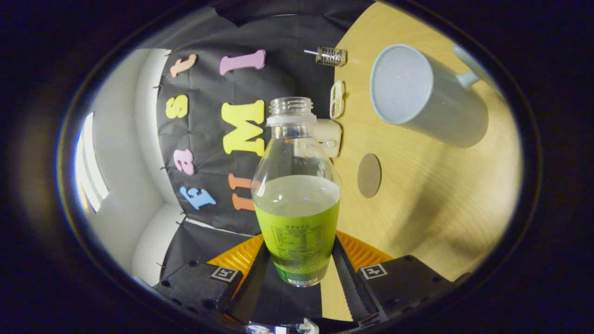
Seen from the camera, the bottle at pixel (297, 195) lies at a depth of 3.3 inches.
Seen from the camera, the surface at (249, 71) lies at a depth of 21.7 inches.
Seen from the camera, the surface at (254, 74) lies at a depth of 22.1 inches.
